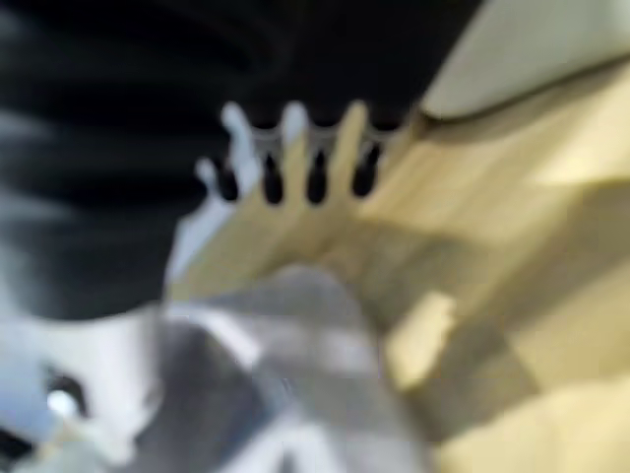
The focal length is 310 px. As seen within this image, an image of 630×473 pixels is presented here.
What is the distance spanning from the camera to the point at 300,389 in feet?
0.332

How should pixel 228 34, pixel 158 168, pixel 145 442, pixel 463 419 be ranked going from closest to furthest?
pixel 228 34, pixel 158 168, pixel 463 419, pixel 145 442

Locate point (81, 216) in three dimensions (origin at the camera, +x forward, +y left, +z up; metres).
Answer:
(0.069, 0.048, 0.008)

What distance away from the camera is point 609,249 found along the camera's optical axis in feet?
0.301

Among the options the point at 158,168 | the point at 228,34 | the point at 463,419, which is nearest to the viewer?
the point at 228,34

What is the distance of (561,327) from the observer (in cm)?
9.0

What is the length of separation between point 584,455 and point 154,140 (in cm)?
11.9

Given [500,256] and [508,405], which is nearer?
[508,405]

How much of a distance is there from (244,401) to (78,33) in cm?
11.7

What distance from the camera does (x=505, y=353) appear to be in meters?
0.096

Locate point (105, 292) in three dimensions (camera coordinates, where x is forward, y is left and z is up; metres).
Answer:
(0.087, 0.054, -0.011)

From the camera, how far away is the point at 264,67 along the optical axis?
0.060m

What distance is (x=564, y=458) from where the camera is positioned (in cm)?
7.5

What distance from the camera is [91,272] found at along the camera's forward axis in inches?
3.17

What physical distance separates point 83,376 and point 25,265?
53mm

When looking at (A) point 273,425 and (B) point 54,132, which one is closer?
(B) point 54,132

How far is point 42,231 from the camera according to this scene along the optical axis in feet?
0.225

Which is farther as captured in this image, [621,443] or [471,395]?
[471,395]

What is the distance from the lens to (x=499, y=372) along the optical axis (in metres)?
0.095

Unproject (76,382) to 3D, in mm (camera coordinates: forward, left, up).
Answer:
(119, 85, -50)

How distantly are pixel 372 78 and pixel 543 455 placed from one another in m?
0.102

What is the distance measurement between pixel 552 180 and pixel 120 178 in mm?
140
